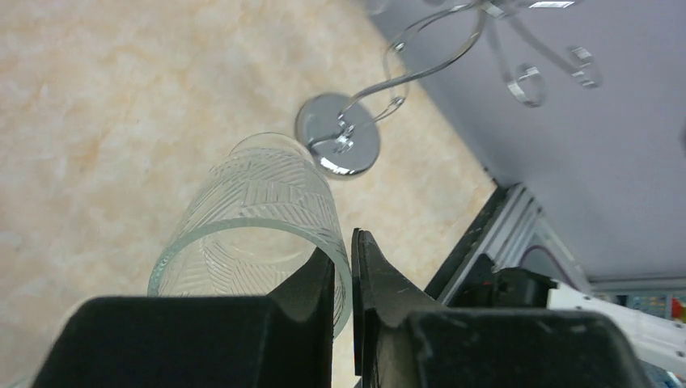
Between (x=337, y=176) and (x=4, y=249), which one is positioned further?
(x=337, y=176)

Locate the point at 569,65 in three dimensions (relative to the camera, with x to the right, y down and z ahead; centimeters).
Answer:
(36.9, -21.6, 57.9)

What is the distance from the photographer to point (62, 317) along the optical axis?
3.3 centimetres

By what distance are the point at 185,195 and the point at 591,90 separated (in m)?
0.65

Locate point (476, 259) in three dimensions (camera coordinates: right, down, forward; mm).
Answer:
(234, 121, 642)

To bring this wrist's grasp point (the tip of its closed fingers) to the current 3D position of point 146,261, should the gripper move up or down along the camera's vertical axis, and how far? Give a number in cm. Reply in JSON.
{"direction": "down", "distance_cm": 6.0}

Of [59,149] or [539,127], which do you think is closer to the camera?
[59,149]

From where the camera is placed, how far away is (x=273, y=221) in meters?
0.12

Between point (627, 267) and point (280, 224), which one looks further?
point (627, 267)

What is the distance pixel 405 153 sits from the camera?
25.21 inches

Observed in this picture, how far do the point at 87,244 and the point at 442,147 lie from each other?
0.58 m

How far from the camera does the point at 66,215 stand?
38.3cm

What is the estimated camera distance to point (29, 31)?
0.41 m

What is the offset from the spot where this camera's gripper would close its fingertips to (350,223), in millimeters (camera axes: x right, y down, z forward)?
(3, 27, 400)

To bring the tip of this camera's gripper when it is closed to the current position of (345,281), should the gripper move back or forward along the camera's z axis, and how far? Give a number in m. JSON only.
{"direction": "back", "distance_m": 0.032}

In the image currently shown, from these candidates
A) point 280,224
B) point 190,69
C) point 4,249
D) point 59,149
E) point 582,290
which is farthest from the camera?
point 582,290

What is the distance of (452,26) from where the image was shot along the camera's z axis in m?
0.67

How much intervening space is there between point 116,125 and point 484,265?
622 mm

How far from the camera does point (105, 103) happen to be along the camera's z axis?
0.43m

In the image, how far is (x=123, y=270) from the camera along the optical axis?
1.294ft

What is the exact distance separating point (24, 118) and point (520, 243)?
813mm

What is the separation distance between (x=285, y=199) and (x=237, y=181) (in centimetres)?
2.2

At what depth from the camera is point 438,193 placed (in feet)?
2.14

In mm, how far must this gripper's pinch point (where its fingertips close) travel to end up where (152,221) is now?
361

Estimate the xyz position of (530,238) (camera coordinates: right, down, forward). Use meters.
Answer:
(0.385, 0.093, 0.738)

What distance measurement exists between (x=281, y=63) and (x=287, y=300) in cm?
55.0

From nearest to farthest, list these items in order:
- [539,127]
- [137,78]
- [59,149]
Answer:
[59,149]
[137,78]
[539,127]
